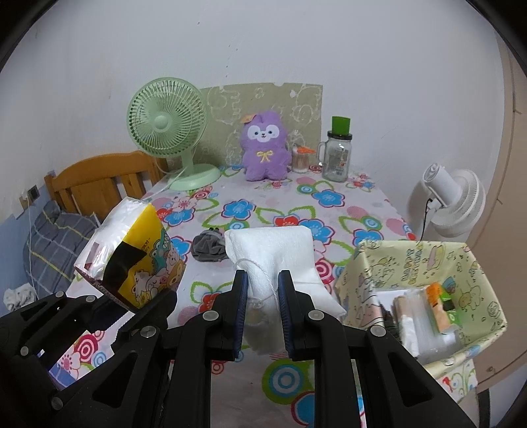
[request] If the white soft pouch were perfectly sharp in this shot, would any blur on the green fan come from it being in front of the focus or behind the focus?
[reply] behind the focus
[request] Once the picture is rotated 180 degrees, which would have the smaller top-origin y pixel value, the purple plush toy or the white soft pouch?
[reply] the white soft pouch
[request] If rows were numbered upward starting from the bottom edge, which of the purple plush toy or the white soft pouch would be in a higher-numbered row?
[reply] the purple plush toy
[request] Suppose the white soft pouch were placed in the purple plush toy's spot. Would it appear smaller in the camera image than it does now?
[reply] yes
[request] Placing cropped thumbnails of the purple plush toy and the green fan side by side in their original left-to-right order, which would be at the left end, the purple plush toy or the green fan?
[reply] the green fan
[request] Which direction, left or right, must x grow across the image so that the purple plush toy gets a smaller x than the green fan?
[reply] left
